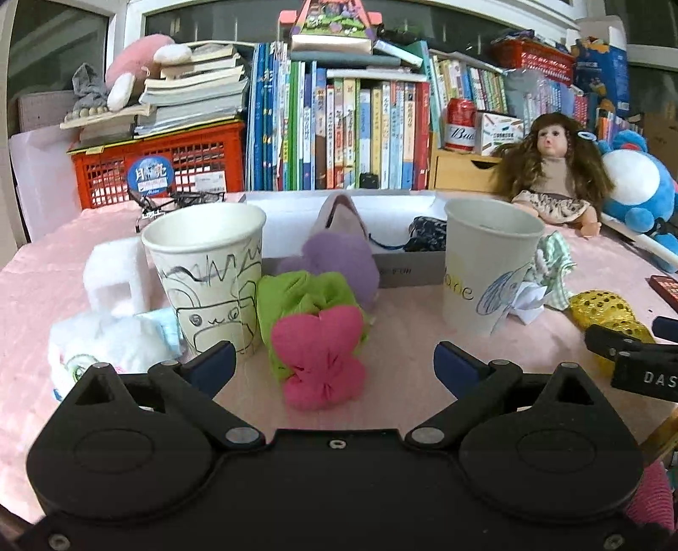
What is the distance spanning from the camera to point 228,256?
154 millimetres

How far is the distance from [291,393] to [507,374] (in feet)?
0.366

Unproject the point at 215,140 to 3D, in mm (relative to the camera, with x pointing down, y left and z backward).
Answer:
(-222, 213, -495)

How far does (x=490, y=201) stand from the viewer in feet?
0.746

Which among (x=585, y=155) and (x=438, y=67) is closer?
(x=585, y=155)

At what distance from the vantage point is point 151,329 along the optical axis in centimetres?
16.2

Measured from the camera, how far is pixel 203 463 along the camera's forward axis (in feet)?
0.155

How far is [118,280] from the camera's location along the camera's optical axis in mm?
186

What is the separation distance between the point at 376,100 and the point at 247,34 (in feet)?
1.466

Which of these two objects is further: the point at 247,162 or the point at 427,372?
the point at 247,162

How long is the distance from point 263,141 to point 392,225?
0.299m

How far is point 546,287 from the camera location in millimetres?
222

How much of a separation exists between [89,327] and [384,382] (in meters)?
0.182

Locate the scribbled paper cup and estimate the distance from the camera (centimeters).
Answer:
(212, 271), 15.3 centimeters

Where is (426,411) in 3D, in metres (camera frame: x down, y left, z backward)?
(0.082, -0.050, -0.160)

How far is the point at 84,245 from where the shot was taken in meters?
0.354

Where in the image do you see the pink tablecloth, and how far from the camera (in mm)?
(403, 305), 253 mm

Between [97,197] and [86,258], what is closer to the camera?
[86,258]

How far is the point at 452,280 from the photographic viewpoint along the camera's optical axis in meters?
0.213
